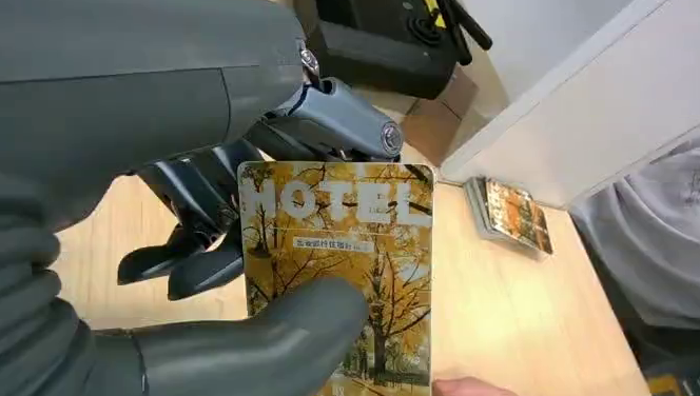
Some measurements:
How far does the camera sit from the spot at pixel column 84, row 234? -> About 20 cm
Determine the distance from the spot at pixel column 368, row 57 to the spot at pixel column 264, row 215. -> About 25 cm
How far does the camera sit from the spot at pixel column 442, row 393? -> About 26 cm
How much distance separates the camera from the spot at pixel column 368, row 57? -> About 35 cm
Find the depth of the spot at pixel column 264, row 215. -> About 14 cm
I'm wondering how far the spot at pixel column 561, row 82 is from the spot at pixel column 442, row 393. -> About 22 cm
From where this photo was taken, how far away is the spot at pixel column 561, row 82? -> About 31 cm
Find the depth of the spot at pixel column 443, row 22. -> About 41 cm
